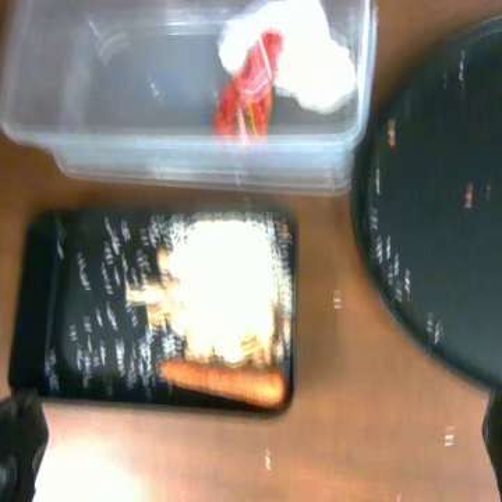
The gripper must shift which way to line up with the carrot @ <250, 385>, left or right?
The carrot @ <250, 385>? left.
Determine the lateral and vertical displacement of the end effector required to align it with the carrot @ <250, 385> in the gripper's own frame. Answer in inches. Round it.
Go 1 inch left and 8 inches down.
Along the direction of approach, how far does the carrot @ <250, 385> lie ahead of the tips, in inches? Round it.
It's 9 inches.
